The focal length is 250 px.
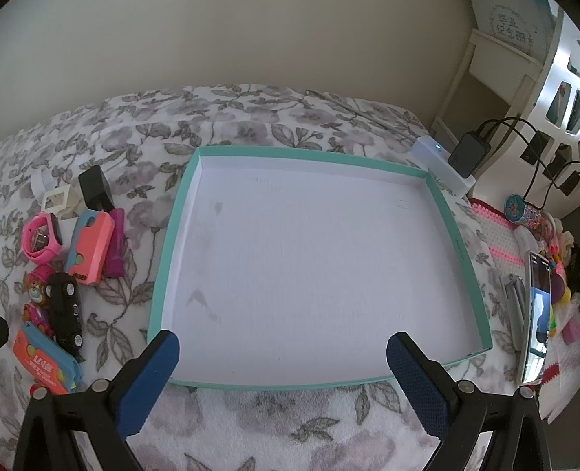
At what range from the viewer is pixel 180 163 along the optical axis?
0.280 metres

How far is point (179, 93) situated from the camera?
0.400 metres

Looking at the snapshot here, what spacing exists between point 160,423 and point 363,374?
0.162m

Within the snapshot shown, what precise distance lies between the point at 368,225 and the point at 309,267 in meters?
0.086

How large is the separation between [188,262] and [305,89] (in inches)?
17.72

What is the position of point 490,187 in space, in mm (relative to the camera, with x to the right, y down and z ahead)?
(345, -92, 326)

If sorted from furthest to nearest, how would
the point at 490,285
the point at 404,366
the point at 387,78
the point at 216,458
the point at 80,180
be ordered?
the point at 387,78 → the point at 490,285 → the point at 80,180 → the point at 216,458 → the point at 404,366

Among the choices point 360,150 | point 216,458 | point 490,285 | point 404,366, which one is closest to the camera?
point 404,366

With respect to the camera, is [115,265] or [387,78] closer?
[115,265]

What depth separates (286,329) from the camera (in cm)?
18.4

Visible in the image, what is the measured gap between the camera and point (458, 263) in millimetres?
231

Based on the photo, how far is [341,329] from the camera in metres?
0.189

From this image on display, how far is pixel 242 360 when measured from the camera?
6.52 inches

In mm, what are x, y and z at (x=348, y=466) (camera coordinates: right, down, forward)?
(47, 171, 124)

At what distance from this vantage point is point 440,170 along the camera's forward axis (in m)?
0.332

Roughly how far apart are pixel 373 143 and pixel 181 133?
28.2cm

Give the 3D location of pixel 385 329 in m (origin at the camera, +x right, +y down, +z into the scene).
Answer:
(0.083, 0.078, 0.193)

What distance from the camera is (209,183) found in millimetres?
261

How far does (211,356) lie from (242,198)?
0.156 meters

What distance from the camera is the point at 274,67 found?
43.7 centimetres

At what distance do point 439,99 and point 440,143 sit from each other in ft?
0.383

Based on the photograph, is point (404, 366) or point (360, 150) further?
point (360, 150)

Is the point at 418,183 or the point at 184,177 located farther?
the point at 418,183
